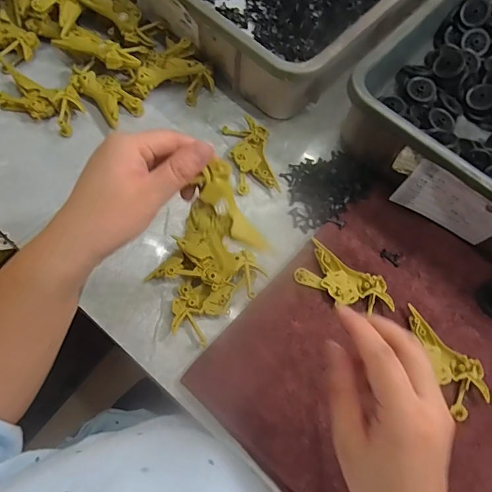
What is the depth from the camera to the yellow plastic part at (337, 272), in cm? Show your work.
Edge pixels: (312, 238), (394, 310)
Actual size parallel to the image plane: about 11.4 cm
Size in pixels = sqrt((394 - 312)^2 + (310 - 238)^2) = 109 px
Focal length: about 390 px
Depth = focal length * actual size / size in pixels = 390 * 11.4 / 109 = 40.8 cm
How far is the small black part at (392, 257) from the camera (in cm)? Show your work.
Edge pixels: (379, 253), (400, 261)
Actual size parallel to the image plane: about 2.4 cm
Size in pixels = sqrt((400 - 379)^2 + (261 - 253)^2) = 22 px
Depth = focal length * actual size / size in pixels = 390 * 2.4 / 22 = 42.5 cm
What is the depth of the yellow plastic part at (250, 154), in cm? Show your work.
Edge pixels: (247, 113), (265, 187)
Actual size parallel to the image plane: about 9.0 cm
Size in pixels = sqrt((265 - 247)^2 + (187 - 113)^2) = 76 px
Depth = focal length * actual size / size in pixels = 390 * 9.0 / 76 = 46.2 cm
